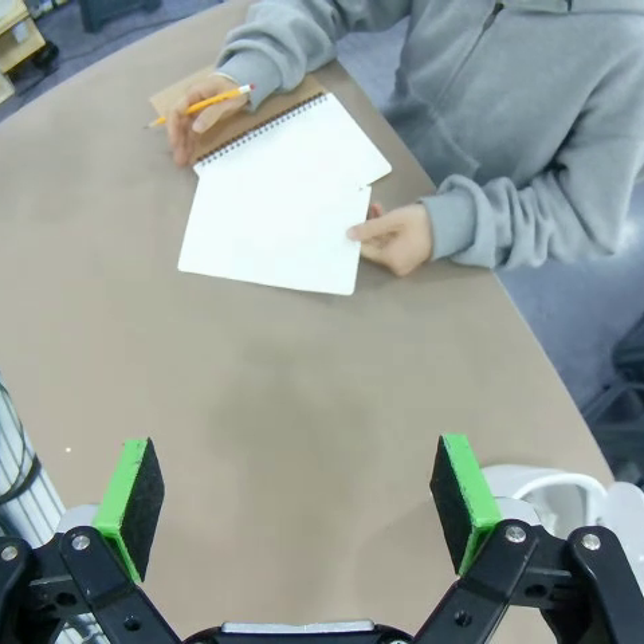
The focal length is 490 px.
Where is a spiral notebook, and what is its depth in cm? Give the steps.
Location: (283, 187)
Edges: (195, 170), (370, 199)
Size in the image = √((370 - 195)² + (199 - 170)²) = 177 px
Real size ≈ 22.1 cm
Depth = focal length × real size / size in the image = 490 × 22.1 / 177 = 61.2 cm
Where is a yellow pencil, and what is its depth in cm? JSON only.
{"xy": [242, 90], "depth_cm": 51.9}
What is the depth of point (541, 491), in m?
0.476
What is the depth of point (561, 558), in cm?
8.8
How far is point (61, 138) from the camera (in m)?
0.563
